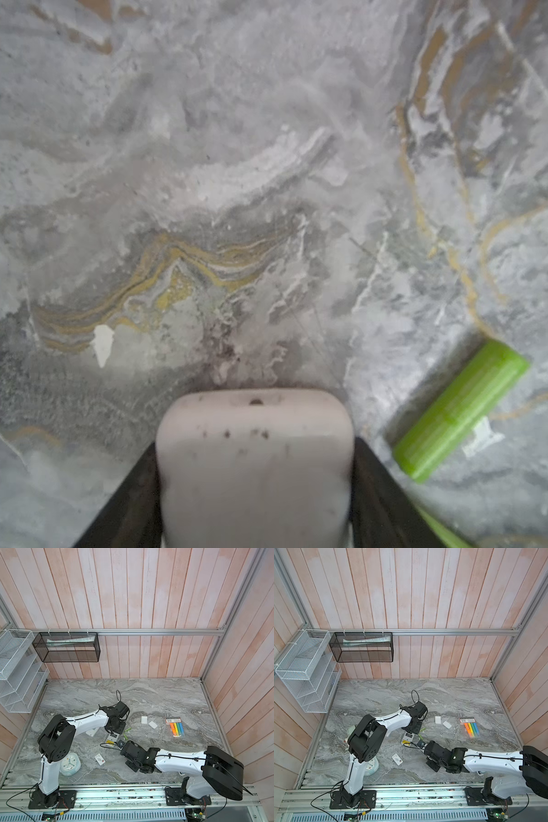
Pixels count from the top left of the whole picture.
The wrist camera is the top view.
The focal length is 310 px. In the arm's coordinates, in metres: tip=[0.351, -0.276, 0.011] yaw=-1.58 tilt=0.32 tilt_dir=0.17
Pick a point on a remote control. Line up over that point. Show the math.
Remote control: pixel (256, 465)
Spot straight below the gripper: (252, 460)
Gap right in the image ≈ 0.002 m
Gap up in the image ≈ 0.010 m
Image right, in the arm's axes = (cos(yaw), sin(yaw)) = (cos(-1.58), sin(-1.58)) = (-0.009, -1.000)
Image up, in the arm's axes = (-sin(yaw), cos(yaw)) = (1.000, -0.009)
Move = gap right × image right + gap up × image up = 0.002 × (-0.009, -1.000) + 0.010 × (1.000, -0.009) = (0.010, -0.002) m
New position = tip + move = (0.351, -0.276) + (0.010, -0.002) = (0.361, -0.278) m
Length of the move = √(0.010² + (-0.002)²) = 0.010 m
Lined up to begin with (within 0.02 m)? 0.010 < 0.02, so yes
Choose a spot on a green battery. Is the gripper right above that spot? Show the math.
Green battery: pixel (460, 410)
Spot straight below the gripper: (252, 460)
Gap right in the image ≈ 0.057 m
Gap up in the image ≈ 0.020 m
Image right, in the arm's axes = (cos(yaw), sin(yaw)) = (cos(-1.58), sin(-1.58)) = (-0.009, -1.000)
Image up, in the arm's axes = (-sin(yaw), cos(yaw)) = (1.000, -0.009)
Move = gap right × image right + gap up × image up = 0.057 × (-0.009, -1.000) + 0.020 × (1.000, -0.009) = (0.019, -0.057) m
New position = tip + move = (0.351, -0.276) + (0.019, -0.057) = (0.370, -0.333) m
Length of the move = √(0.019² + (-0.057)²) = 0.060 m
Lined up (within 0.02 m)? 0.060 ≥ 0.02, so no
